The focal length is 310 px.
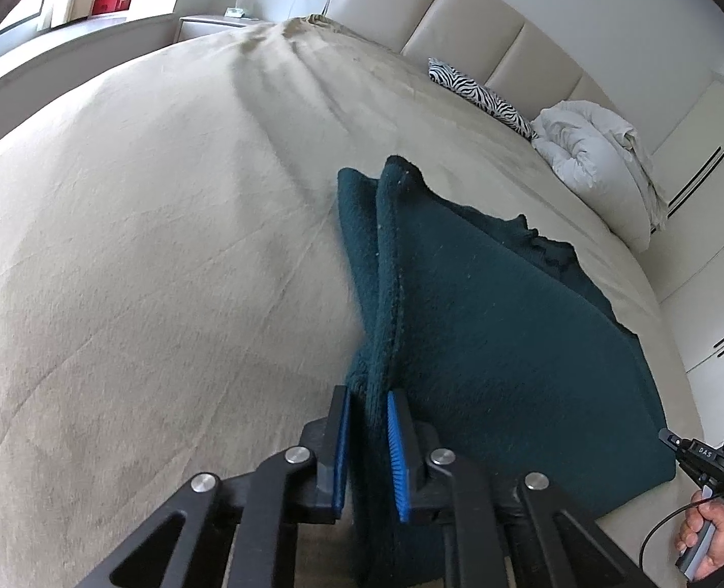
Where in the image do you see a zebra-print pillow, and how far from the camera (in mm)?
(481, 97), 1158 mm

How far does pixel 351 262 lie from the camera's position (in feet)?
0.570

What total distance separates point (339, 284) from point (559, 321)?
0.574 ft

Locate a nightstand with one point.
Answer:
(213, 21)

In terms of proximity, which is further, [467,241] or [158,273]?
[467,241]

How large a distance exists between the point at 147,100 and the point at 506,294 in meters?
0.354

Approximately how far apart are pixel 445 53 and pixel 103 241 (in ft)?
5.837

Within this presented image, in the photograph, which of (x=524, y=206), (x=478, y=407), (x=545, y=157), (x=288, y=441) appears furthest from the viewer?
(x=545, y=157)

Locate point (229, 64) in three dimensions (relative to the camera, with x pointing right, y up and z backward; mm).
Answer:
(-177, 313, -310)

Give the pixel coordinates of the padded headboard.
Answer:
(467, 29)

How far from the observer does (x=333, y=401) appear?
105 millimetres

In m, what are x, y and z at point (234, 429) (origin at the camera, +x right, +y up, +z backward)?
(-0.048, -0.050, -0.102)

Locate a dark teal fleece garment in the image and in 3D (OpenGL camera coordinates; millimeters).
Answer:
(497, 331), at (82, -22, -178)

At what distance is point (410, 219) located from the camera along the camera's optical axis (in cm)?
20.9

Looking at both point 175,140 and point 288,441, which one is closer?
point 288,441

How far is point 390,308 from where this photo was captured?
0.486 feet

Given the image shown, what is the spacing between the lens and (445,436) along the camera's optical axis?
130mm

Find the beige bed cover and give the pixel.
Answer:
(136, 248)

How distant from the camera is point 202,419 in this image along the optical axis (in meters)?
0.098

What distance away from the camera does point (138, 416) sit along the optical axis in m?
0.087

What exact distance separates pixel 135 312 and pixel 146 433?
0.171 ft

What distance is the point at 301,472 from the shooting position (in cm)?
7.0
